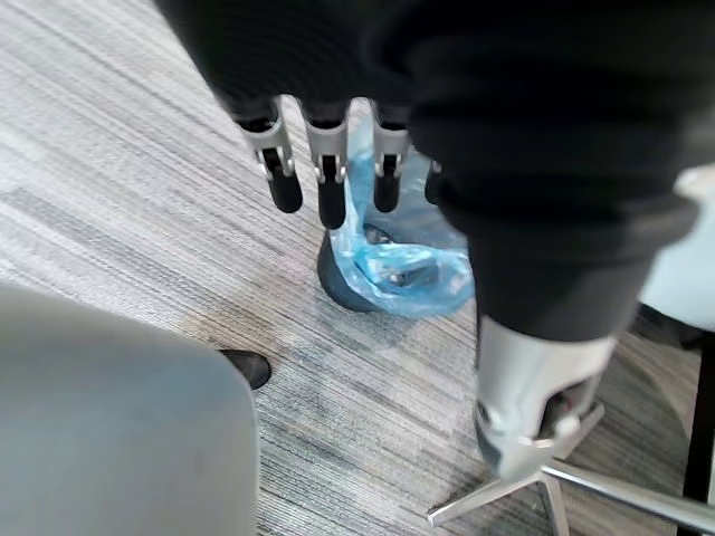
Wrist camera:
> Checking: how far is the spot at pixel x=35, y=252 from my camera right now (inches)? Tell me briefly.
The spot at pixel x=35, y=252 sits 18.5 inches from the camera.
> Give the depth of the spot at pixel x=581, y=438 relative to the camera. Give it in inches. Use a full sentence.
From where the picture was taken, the spot at pixel x=581, y=438 is about 26.6 inches away.
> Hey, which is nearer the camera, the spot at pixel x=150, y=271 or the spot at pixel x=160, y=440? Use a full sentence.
Measured from the camera, the closer of the spot at pixel x=150, y=271 and the spot at pixel x=160, y=440 is the spot at pixel x=160, y=440.
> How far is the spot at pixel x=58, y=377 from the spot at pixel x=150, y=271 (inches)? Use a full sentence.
The real-world distance between the spot at pixel x=58, y=377 and the spot at pixel x=150, y=271 is approximately 18.8 inches.
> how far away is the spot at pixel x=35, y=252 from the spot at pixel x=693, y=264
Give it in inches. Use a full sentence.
A string stretched from the spot at pixel x=693, y=264 to the spot at pixel x=35, y=252 would measure 37.8 inches.
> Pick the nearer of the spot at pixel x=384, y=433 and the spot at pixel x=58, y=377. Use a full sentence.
Of the spot at pixel x=384, y=433 and the spot at pixel x=58, y=377, the lower depth value goes to the spot at pixel x=58, y=377.
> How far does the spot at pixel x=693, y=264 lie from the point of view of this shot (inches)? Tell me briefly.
The spot at pixel x=693, y=264 sits 20.1 inches from the camera.
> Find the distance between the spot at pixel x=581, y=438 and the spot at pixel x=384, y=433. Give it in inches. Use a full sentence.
A string stretched from the spot at pixel x=581, y=438 to the spot at pixel x=384, y=433 would measure 16.4 inches.
